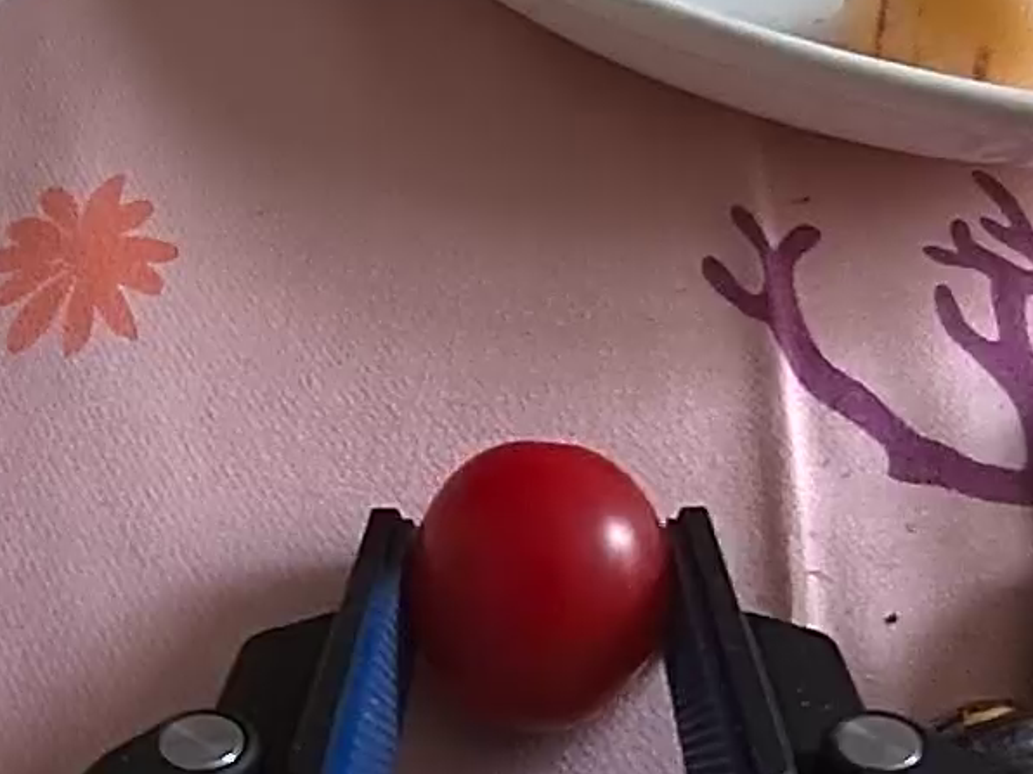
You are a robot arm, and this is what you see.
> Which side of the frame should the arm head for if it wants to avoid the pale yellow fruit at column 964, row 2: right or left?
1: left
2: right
1
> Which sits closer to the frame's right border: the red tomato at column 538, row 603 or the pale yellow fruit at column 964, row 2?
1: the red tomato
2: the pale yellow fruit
2
